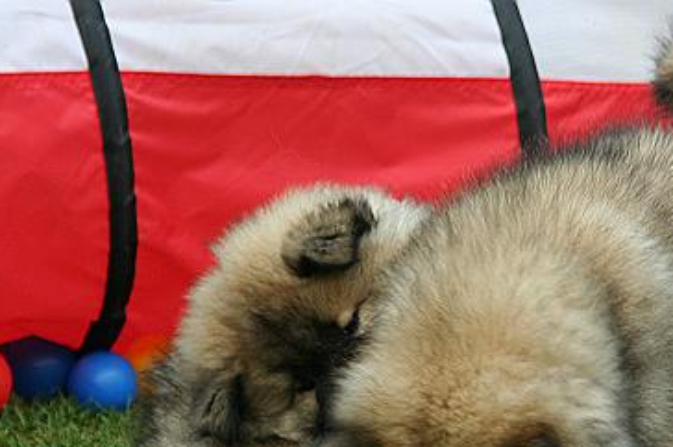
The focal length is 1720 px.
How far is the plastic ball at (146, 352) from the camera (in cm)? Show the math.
Edge pixels: (134, 368), (166, 338)
Physical span ≈ 15.1 cm
Span in the image = √((166 − 134)² + (368 − 338)²) = 44 px
Depth = focal length × physical span / span in the image = 1720 × 15.1 / 44 = 590.3 cm
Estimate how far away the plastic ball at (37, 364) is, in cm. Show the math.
Edge pixels: (1, 353), (76, 353)
Physical span ≈ 24.8 cm
Span in the image = 76 − 1 = 75 px
Depth = focal length × physical span / span in the image = 1720 × 24.8 / 75 = 568.7 cm
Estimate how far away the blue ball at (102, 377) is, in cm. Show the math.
Edge pixels: (67, 381), (137, 380)
Physical span ≈ 22.7 cm
Span in the image = √((137 − 67)² + (381 − 380)²) = 70 px
Depth = focal length × physical span / span in the image = 1720 × 22.7 / 70 = 557.8 cm
